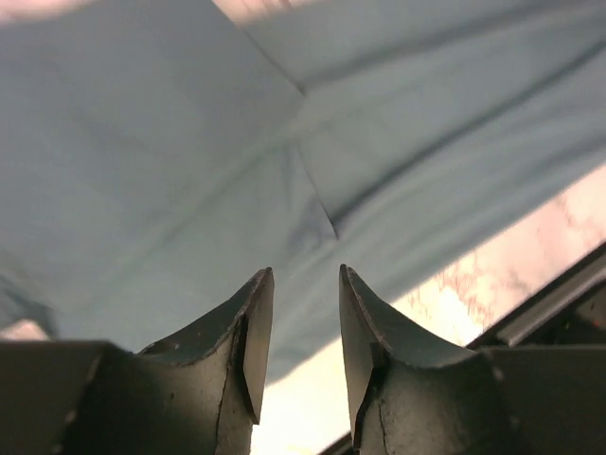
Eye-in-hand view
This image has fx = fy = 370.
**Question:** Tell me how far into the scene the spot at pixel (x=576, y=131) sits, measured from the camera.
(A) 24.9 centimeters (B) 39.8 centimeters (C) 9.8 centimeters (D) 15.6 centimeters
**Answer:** B

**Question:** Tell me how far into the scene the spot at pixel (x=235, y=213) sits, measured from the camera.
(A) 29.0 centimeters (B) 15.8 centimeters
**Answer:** A

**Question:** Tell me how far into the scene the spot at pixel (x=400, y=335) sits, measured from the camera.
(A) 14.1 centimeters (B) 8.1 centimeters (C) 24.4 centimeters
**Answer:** B

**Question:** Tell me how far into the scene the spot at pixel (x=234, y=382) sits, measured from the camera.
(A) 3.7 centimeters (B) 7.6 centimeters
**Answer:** B

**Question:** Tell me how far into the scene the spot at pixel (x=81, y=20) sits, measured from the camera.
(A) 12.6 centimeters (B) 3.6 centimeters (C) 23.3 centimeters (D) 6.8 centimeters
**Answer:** C

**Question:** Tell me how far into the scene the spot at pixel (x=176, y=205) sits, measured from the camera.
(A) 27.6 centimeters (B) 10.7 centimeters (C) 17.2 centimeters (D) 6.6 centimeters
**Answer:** A

